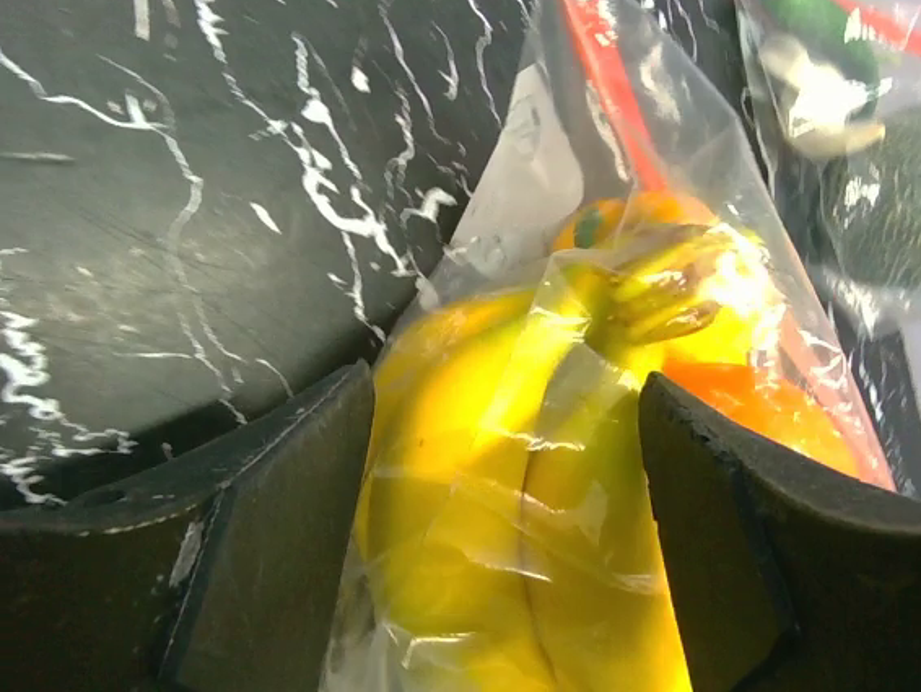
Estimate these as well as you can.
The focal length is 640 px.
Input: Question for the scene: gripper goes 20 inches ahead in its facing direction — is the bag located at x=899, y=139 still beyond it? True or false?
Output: False
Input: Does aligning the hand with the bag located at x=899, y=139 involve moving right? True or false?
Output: True
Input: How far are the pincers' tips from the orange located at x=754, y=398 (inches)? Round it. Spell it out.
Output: Two inches
